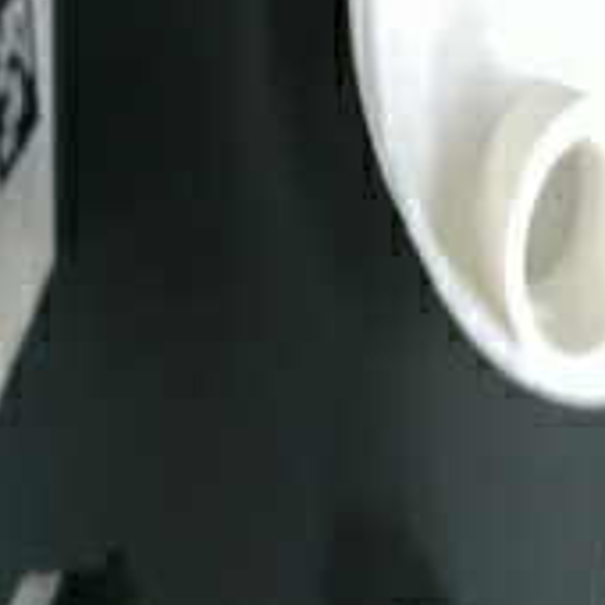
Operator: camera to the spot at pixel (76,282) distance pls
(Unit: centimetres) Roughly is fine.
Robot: 14 cm
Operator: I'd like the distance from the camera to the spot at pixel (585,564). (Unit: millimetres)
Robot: 160 mm
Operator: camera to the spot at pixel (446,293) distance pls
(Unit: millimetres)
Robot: 112 mm
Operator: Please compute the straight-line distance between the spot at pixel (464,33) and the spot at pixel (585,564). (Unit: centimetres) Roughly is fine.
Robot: 9 cm
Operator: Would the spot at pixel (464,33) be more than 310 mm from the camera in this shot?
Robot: no
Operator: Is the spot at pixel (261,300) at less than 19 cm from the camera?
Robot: yes
